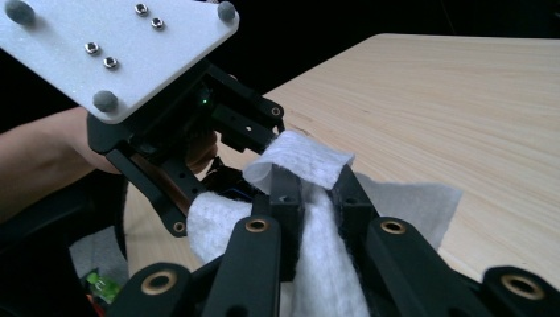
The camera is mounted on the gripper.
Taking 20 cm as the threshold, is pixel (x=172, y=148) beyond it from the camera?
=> nope
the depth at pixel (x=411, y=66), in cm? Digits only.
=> 45.1
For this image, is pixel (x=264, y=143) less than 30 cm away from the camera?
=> yep
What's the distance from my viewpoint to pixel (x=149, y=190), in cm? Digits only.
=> 13.9
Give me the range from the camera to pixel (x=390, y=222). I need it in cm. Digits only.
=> 7.2
